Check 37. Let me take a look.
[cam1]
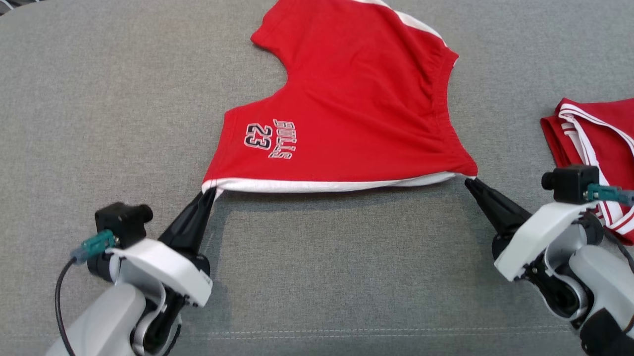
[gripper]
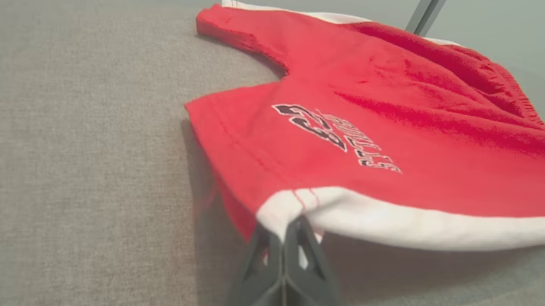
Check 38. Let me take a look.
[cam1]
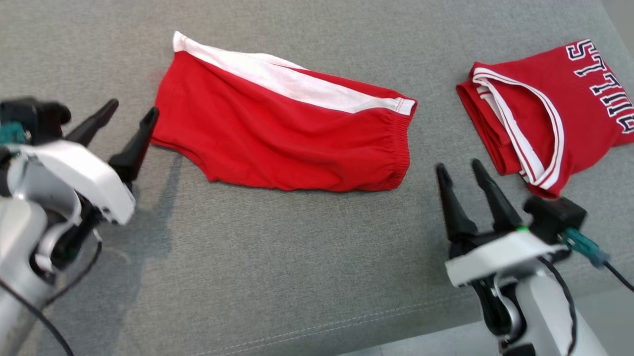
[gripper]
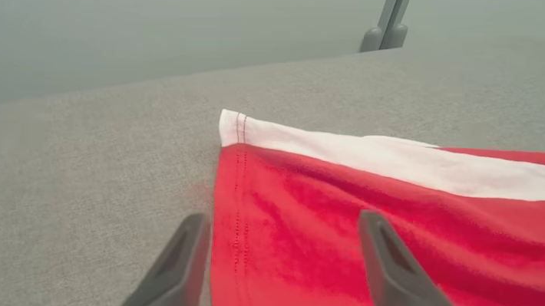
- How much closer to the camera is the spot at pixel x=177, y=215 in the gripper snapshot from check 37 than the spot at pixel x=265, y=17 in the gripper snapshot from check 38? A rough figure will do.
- 490 millimeters.
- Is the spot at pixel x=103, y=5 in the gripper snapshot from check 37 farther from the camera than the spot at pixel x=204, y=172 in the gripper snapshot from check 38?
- Yes.
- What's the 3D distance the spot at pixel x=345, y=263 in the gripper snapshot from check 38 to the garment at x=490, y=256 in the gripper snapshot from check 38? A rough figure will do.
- Around 89 millimeters.
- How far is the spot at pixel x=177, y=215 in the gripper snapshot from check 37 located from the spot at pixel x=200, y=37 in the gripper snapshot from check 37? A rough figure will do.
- Around 183 millimeters.
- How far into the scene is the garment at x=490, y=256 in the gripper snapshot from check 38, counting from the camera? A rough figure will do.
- Around 208 millimeters.
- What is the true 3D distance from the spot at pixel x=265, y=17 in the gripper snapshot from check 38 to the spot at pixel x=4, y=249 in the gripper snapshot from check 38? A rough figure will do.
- Around 560 millimeters.
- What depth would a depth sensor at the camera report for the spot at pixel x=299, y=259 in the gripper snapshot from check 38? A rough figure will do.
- Around 202 millimeters.
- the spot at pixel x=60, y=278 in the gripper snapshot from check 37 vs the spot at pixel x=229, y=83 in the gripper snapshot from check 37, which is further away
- The spot at pixel x=229, y=83 in the gripper snapshot from check 37.
